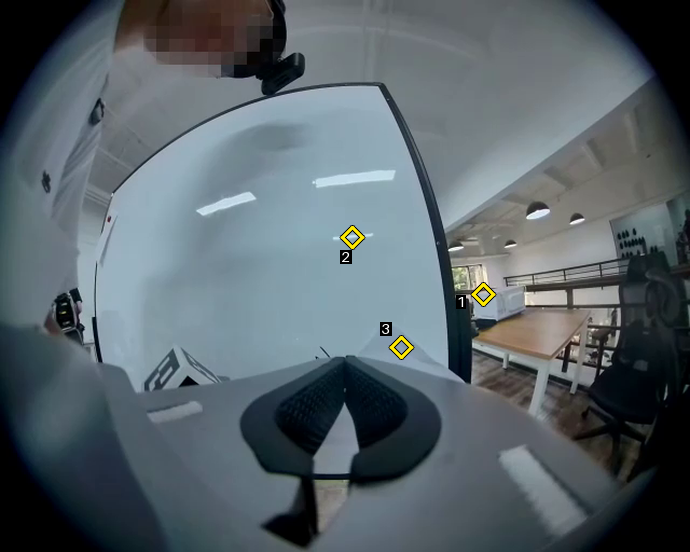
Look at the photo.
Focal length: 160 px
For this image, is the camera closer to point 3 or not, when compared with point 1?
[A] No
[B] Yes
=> [B]
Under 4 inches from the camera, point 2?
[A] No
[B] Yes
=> [A]
